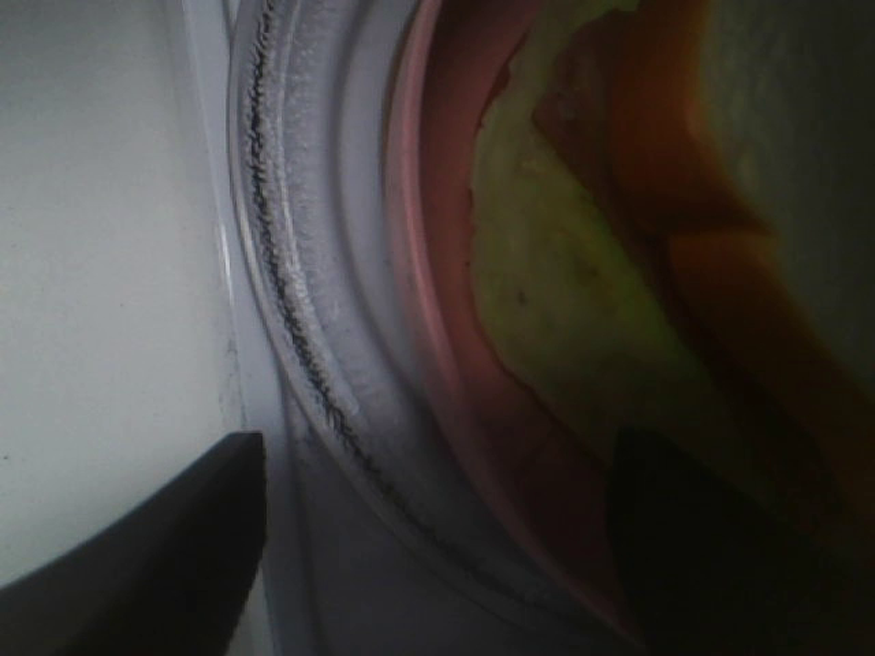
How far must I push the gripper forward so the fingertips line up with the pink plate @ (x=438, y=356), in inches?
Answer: 0.3 in
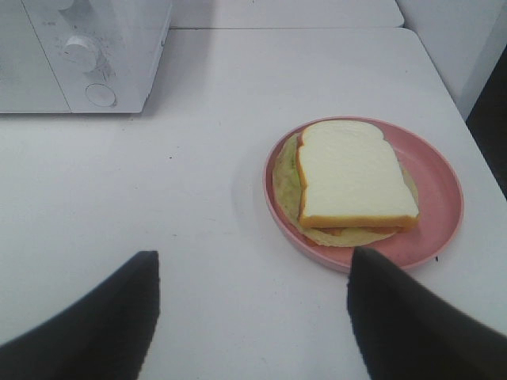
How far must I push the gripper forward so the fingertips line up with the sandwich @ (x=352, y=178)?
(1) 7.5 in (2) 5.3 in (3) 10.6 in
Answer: 3
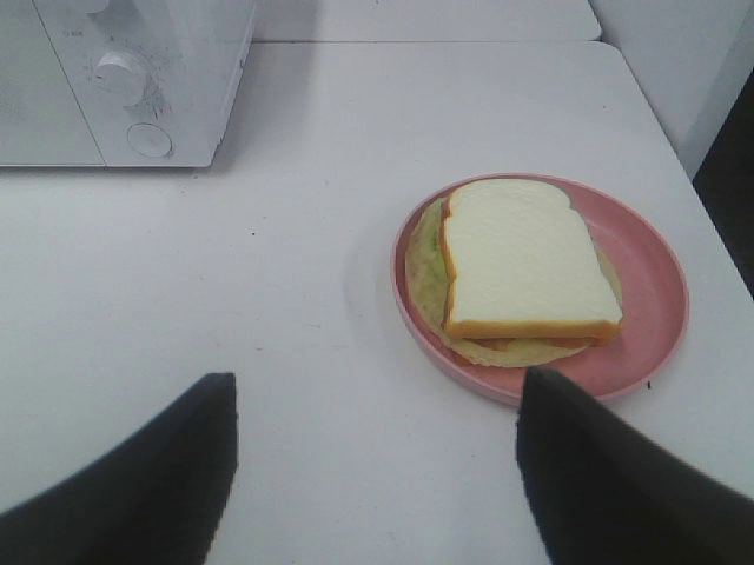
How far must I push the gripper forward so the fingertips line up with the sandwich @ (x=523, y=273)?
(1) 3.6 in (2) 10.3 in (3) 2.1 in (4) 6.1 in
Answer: 2
